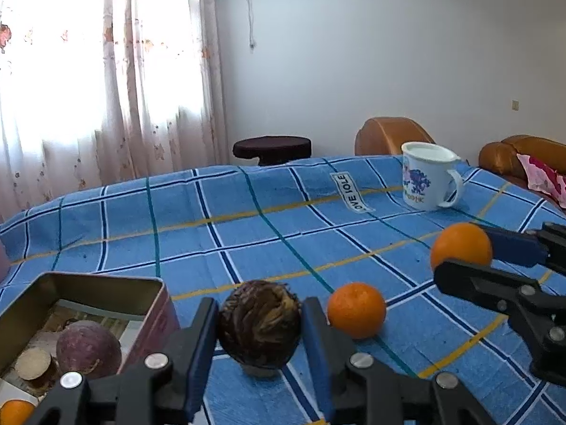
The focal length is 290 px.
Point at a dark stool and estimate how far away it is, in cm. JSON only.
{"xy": [272, 148], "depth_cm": 203.9}
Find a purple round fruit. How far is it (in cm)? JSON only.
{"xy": [88, 350], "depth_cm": 15.1}
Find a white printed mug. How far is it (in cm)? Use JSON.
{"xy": [429, 183], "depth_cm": 39.6}
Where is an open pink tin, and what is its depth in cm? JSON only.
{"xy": [45, 302], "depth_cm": 22.7}
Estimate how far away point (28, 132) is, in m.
0.795
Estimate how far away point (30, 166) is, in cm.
83.0
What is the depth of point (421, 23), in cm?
172.5
